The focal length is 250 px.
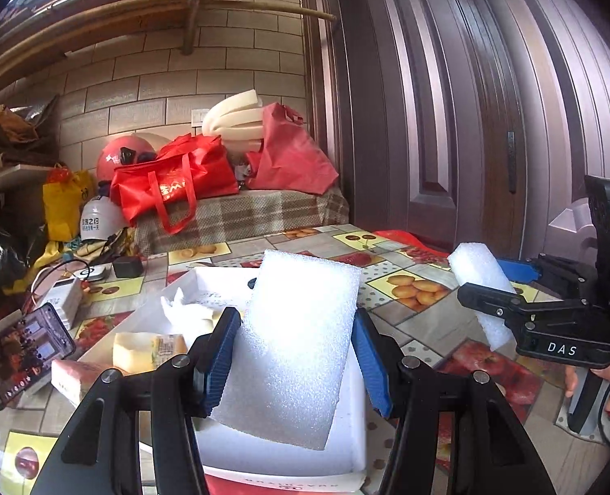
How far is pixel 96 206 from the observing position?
0.643 metres

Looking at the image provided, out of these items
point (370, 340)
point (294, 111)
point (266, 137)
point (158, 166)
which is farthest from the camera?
point (294, 111)

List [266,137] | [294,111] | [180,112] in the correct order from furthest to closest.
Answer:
[294,111] > [180,112] > [266,137]

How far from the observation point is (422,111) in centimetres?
74.1

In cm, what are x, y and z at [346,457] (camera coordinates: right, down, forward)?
(3.2, 14.8, 13.0)

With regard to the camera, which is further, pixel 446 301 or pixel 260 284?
pixel 446 301

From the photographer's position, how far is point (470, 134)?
585mm

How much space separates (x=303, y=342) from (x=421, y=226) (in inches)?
34.61

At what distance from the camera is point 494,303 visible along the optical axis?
0.429 feet

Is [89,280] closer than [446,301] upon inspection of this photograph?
No

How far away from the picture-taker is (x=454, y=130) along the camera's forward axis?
64.1cm

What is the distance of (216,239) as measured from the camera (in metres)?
0.764

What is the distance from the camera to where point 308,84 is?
1.002 meters

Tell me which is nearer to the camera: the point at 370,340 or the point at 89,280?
the point at 370,340

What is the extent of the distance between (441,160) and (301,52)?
93.3cm

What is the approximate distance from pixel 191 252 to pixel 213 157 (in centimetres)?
32.6

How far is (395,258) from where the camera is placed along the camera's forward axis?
1.715ft

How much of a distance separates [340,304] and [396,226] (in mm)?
943

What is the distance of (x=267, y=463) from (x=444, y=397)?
0.139 meters

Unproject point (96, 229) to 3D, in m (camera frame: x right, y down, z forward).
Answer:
(-0.705, -0.066, 0.635)

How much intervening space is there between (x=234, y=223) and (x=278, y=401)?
2.404 feet

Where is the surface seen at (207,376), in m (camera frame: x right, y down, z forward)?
(-0.030, 0.041, 0.067)

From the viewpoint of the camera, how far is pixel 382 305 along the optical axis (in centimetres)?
35.1
